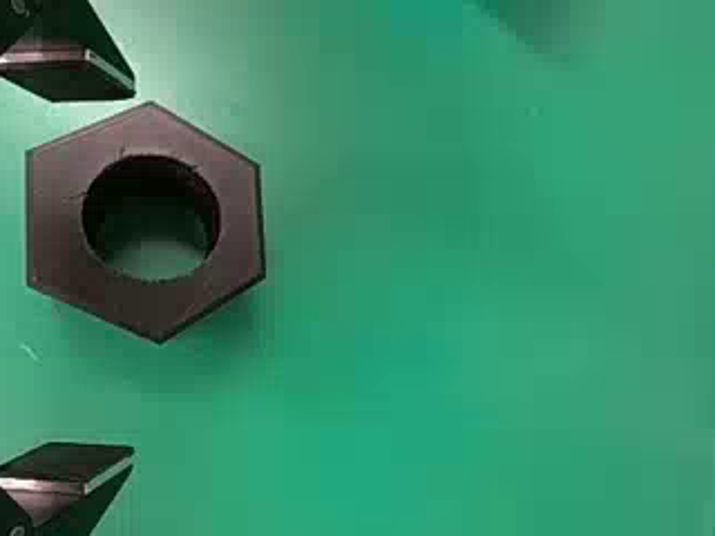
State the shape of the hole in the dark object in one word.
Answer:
Round
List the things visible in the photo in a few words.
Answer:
Dark nut, gripper fingers, green surface
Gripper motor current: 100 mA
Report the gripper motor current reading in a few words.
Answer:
100 mA
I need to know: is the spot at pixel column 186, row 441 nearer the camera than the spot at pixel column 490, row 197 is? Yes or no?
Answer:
Yes.
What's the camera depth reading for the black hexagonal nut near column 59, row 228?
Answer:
Roughly 17.6 cm.
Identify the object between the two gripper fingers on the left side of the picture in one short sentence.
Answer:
It is a dark hexagonal nut.
